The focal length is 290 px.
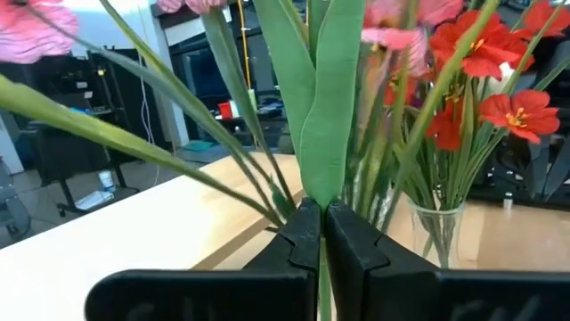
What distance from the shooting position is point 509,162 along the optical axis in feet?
1.056

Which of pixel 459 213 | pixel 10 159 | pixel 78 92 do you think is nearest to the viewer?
pixel 459 213

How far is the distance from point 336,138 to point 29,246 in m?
0.318

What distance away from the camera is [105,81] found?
8.937ft

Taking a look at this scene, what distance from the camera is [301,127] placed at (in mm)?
107

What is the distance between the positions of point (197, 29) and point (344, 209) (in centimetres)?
433.2

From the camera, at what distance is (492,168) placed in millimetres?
523

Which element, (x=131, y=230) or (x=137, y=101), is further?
(x=137, y=101)

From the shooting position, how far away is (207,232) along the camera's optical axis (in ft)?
0.822

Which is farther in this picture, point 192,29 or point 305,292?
point 192,29

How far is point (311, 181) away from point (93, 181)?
12.750 feet

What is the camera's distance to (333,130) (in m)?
0.102

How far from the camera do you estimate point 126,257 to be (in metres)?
0.228

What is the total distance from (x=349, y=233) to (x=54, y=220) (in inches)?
126.38

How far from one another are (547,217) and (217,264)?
52.9 cm

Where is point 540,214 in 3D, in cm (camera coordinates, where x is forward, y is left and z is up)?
(47.1, -41.7, -8.4)

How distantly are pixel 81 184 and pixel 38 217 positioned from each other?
68.4cm

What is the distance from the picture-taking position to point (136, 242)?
0.249m

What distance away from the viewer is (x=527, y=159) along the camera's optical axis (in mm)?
286

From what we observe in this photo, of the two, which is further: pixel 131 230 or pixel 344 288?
pixel 131 230

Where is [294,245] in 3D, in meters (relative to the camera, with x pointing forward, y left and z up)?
(0.069, -0.002, -0.020)

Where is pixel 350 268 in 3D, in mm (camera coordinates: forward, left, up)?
(70, -15, -26)

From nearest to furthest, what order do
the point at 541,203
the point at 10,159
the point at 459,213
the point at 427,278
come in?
the point at 427,278 < the point at 459,213 < the point at 541,203 < the point at 10,159
